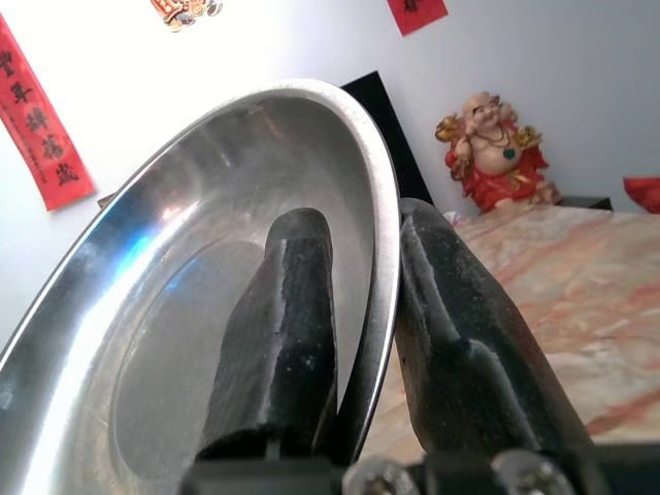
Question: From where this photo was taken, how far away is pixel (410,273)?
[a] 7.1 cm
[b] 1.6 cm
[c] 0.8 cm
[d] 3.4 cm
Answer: [a]

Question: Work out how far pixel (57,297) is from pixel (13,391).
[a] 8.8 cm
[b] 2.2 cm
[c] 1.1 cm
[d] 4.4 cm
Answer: [d]

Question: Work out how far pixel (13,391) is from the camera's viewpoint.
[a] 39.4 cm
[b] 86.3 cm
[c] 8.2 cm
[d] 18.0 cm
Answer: [d]

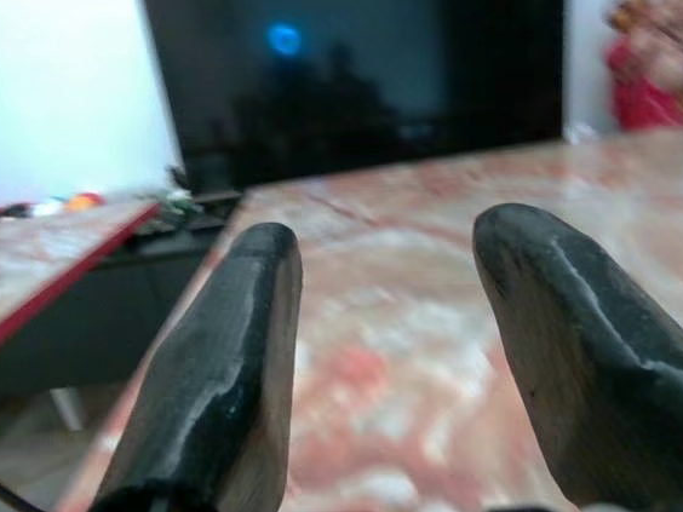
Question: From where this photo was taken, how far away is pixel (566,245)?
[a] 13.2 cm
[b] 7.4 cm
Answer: [b]

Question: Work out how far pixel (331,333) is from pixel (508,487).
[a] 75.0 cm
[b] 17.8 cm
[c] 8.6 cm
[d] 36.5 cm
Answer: [b]

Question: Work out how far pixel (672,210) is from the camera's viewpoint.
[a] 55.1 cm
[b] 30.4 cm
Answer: [a]

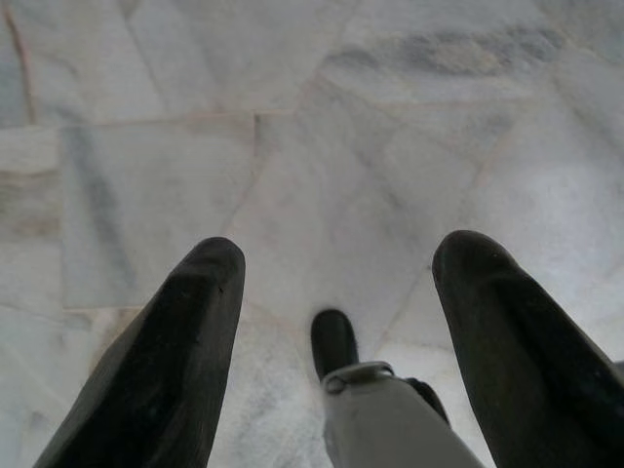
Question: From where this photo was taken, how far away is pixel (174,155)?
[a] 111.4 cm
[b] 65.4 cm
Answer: [b]

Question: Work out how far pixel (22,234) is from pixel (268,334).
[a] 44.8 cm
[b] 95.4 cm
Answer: [a]

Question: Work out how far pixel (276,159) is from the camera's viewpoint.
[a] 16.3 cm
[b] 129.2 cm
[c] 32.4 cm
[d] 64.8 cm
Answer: [d]

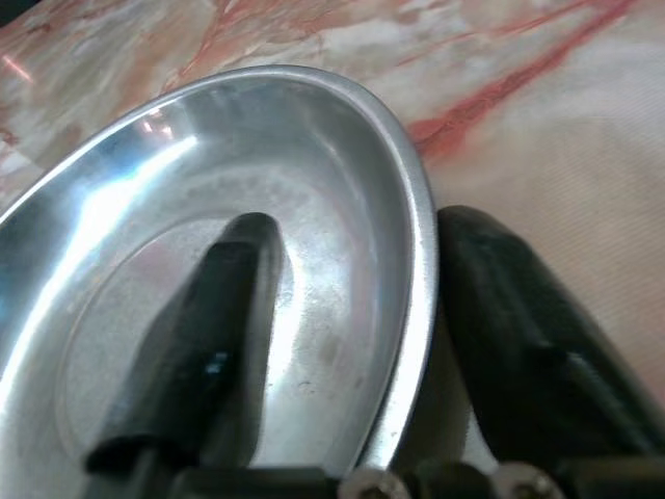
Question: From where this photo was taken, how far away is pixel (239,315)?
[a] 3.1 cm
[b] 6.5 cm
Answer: [b]

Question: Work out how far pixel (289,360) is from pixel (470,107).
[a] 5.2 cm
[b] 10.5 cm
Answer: [b]

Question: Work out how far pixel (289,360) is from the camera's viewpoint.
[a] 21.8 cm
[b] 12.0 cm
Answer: [b]

